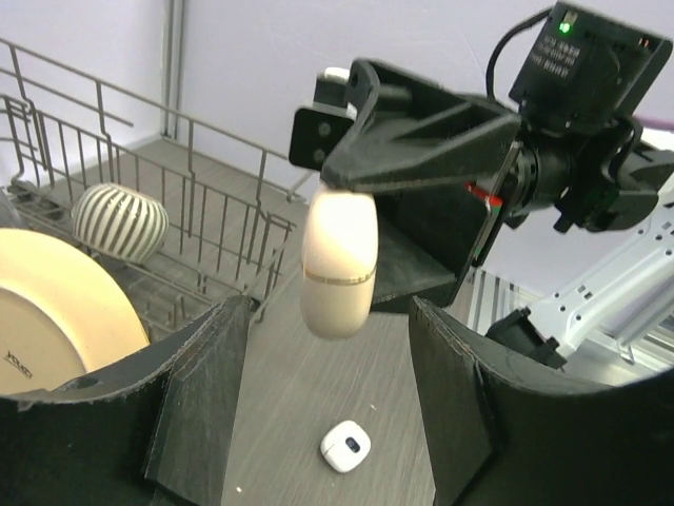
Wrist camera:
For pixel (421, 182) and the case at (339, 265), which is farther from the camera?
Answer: Pixel (421, 182)
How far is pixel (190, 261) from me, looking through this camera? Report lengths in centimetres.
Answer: ~60.9 centimetres
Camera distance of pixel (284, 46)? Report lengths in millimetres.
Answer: ~739 millimetres
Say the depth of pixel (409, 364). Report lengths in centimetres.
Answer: ~58.5 centimetres
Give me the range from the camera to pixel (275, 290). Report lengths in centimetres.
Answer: ~61.0 centimetres
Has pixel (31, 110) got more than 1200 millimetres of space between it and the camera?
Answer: No
